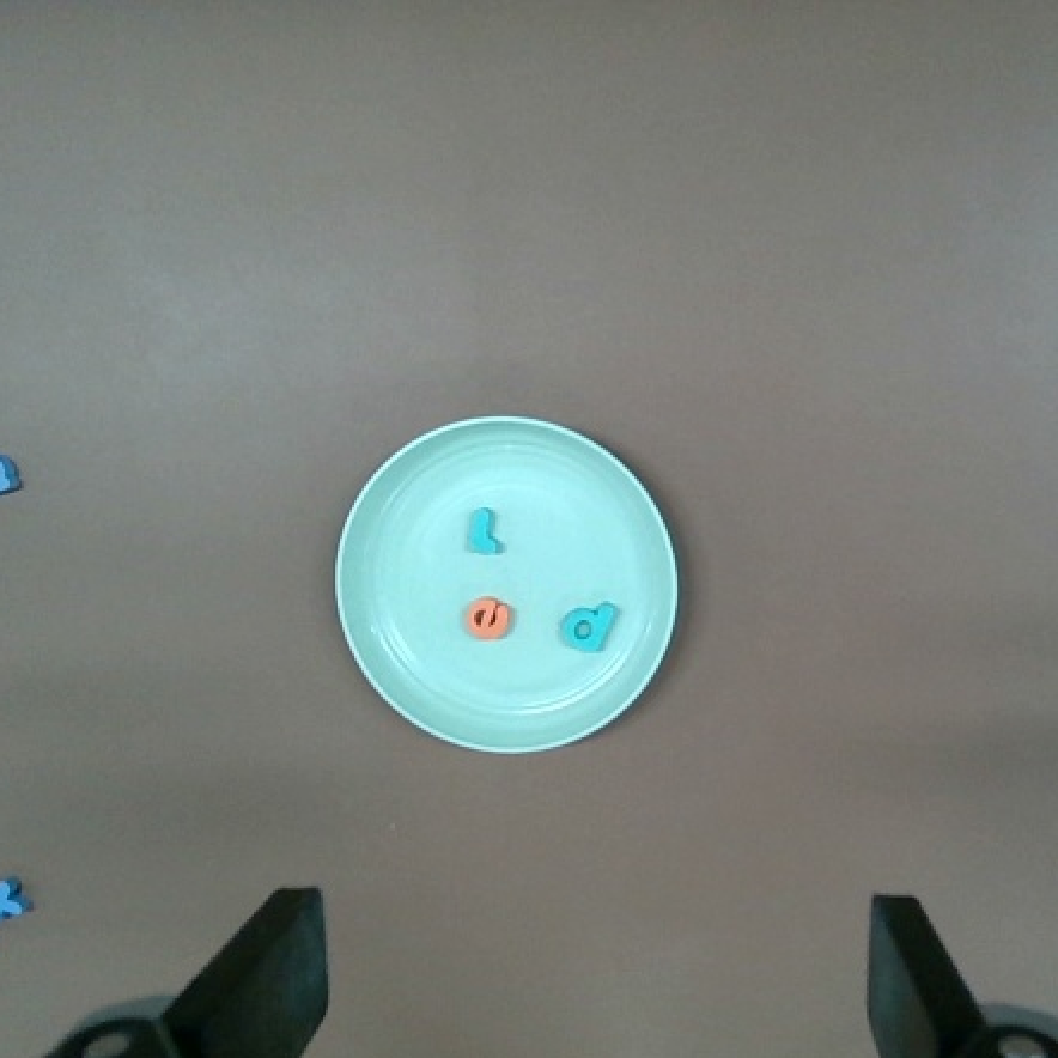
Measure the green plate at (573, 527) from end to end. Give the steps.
True span ≈ 19.9 cm
Edge pixels: (336, 585), (676, 585)
Span in pixels = 676 - 336 = 340 px
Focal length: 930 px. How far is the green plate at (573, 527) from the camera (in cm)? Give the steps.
Depth = focal length × true span / span in pixels = 930 × 19.9 / 340 = 54.4 cm
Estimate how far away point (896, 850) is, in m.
0.59
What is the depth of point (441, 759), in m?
0.58
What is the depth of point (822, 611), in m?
0.56
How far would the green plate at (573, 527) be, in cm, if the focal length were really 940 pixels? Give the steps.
Depth = focal length × true span / span in pixels = 940 × 19.9 / 340 = 55.0 cm
